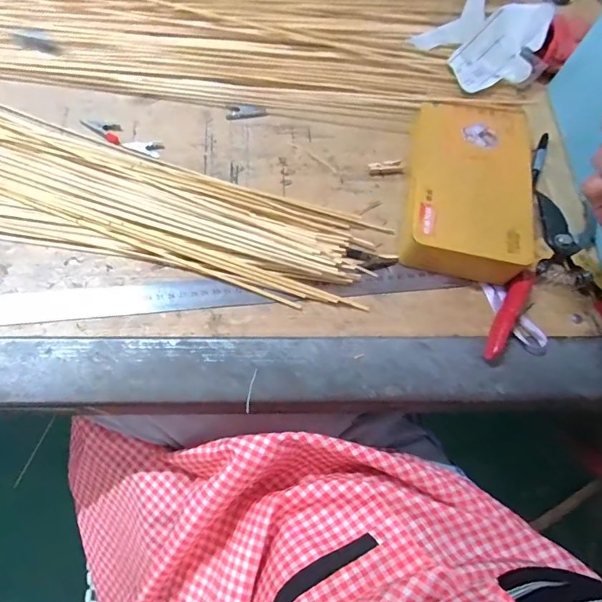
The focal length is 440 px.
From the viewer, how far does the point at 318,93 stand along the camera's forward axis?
497 millimetres

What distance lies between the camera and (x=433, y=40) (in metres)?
0.53

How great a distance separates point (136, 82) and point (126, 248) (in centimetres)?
20.8

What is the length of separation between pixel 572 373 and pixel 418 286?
14.5cm

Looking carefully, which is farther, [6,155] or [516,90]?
[516,90]

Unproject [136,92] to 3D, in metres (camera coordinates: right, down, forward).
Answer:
(-0.178, -0.222, 0.462)

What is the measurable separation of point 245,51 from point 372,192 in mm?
215

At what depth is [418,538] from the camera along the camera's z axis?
14.27 inches

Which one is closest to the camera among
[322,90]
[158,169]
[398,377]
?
[398,377]

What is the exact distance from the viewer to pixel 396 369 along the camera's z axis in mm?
377

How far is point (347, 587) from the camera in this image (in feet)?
1.07

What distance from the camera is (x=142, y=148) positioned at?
43.7 cm

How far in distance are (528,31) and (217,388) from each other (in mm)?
517

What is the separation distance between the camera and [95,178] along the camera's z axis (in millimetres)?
402

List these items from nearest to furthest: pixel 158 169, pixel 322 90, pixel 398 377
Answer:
pixel 398 377, pixel 158 169, pixel 322 90

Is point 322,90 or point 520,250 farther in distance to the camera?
point 322,90

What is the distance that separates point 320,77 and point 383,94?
7.1 centimetres

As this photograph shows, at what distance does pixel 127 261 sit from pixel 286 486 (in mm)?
263

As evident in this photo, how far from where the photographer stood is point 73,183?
1.301 feet

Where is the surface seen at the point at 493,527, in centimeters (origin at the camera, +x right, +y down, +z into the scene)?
(15.4, 18.6, 36.7)

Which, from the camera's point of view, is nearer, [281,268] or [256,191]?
[281,268]

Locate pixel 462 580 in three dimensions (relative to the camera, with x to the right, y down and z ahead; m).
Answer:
(0.106, 0.188, 0.298)

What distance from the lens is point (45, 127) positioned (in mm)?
429
